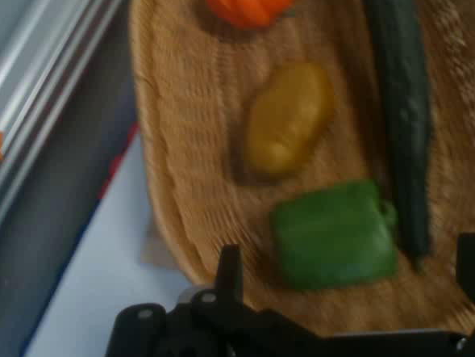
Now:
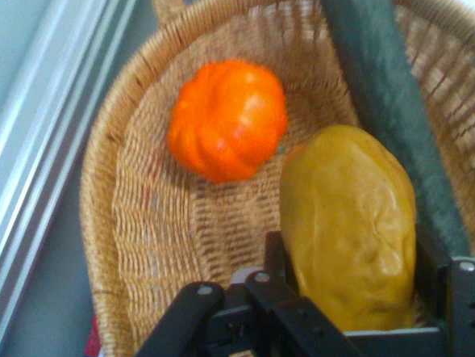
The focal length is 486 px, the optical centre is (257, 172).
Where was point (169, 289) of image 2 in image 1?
[189, 105]
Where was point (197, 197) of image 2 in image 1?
[219, 41]
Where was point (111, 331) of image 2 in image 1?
[147, 110]
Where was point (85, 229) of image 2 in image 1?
[132, 33]
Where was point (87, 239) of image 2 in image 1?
[133, 40]
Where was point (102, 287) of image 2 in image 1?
[142, 78]
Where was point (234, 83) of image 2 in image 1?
out of view
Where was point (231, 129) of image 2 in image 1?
out of view
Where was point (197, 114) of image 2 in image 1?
out of view
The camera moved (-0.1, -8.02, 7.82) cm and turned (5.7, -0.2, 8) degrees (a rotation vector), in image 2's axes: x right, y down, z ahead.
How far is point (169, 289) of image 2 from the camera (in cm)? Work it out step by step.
Match in image 1: (189, 105)
Lens distortion: small
With the camera's turn undone = (189, 105) rotated by (-5.7, 0.2, -8) degrees = (186, 164)
Shift in y = 164 − 289 = -125 px
Pixels from centre = 164 − 172 = -8 px
Depth = (focal length × move down − pixels from centre × move ahead) / shift = (486 × (-8.02) − (-8) × 7.82) / (-125) = (-3897.72 − (-62.56)) / (-125) = -3835.16 / (-125) = 30.7 cm
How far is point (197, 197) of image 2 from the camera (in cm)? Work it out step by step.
Match in image 1: (219, 41)
Lens distortion: small
With the camera's turn undone = (219, 41) rotated by (-5.7, 0.2, -8) degrees = (207, 98)
Shift in y = 98 − 197 = -99 px
Pixels from centre = 98 − 172 = -74 px
Depth = (focal length × move down − pixels from centre × move ahead) / shift = (486 × (-8.02) − (-74) × 7.82) / (-99) = (-3897.72 − (-578.68)) / (-99) = -3319.04 / (-99) = 33.5 cm
